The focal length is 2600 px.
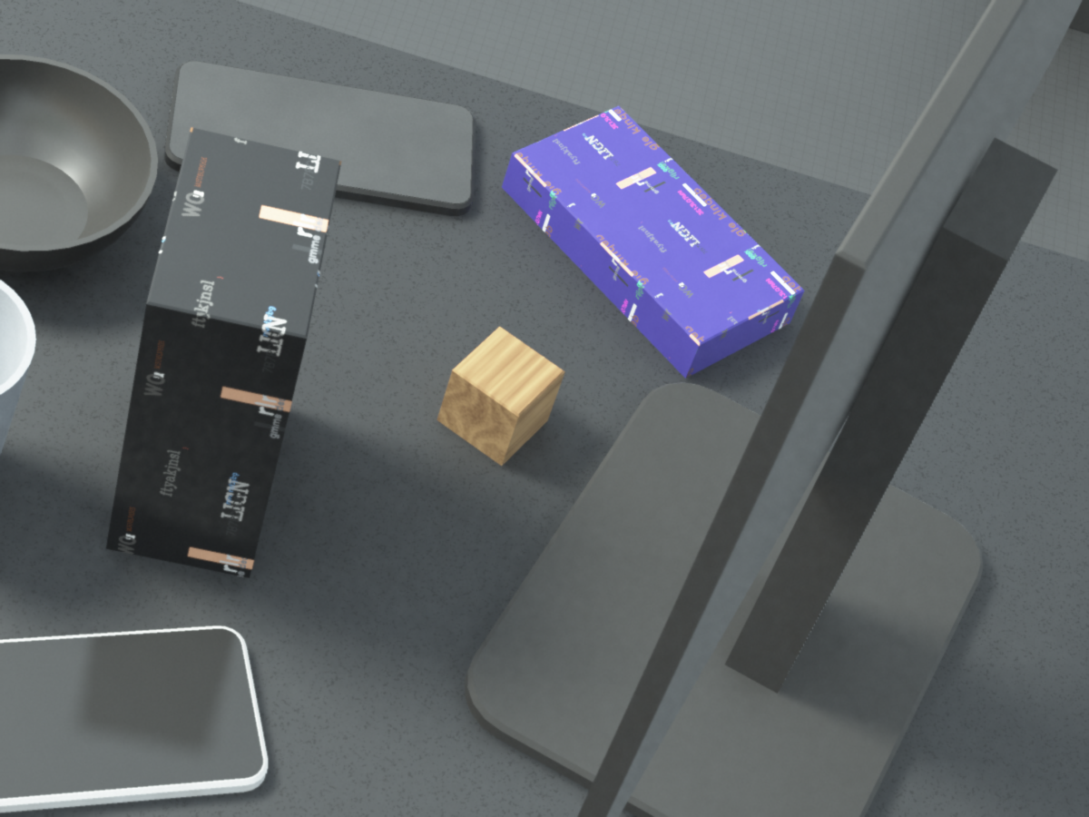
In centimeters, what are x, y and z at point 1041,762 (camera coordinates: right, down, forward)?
(21.1, 15.0, 110.4)

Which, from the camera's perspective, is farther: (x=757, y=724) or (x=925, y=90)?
(x=925, y=90)

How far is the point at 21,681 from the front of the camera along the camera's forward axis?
1007mm

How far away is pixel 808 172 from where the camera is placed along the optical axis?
8.536 ft

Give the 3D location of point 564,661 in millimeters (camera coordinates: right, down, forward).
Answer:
(8, 104, 1069)

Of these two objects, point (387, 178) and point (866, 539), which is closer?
point (866, 539)

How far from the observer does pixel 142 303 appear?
115.2 cm

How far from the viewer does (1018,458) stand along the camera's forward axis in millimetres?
1213

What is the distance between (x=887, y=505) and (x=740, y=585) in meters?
0.33

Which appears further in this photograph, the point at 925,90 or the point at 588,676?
the point at 925,90

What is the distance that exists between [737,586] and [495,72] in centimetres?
181.0

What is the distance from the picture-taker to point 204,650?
103.5cm

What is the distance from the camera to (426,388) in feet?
3.80

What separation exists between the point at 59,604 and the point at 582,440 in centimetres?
25.0

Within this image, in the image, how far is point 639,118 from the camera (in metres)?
2.60

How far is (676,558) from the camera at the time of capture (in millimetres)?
1116

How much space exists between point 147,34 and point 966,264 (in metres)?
0.52
